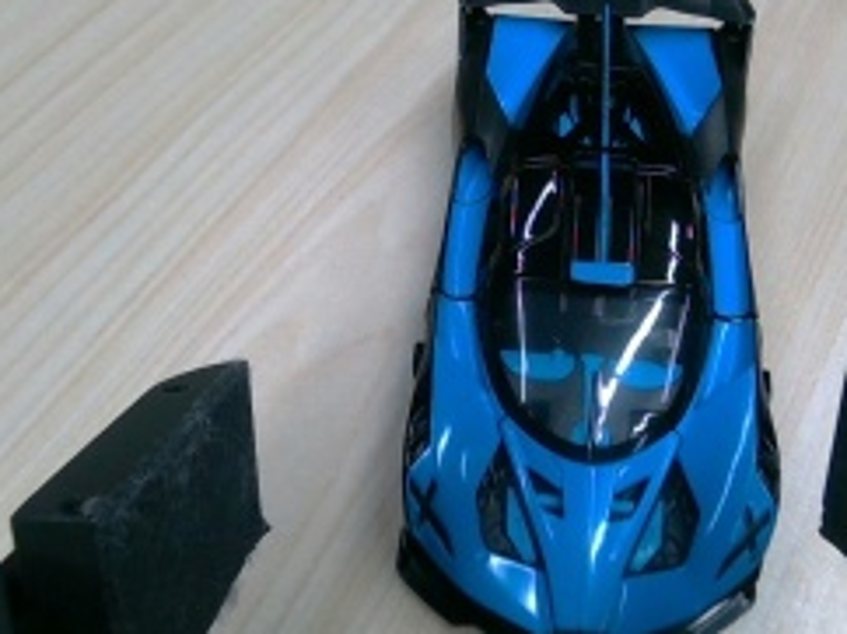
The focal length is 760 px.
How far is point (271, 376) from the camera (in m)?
0.168
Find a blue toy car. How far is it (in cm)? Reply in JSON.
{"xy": [593, 460], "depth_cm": 13.5}
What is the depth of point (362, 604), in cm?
14.6
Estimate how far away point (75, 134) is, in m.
0.201
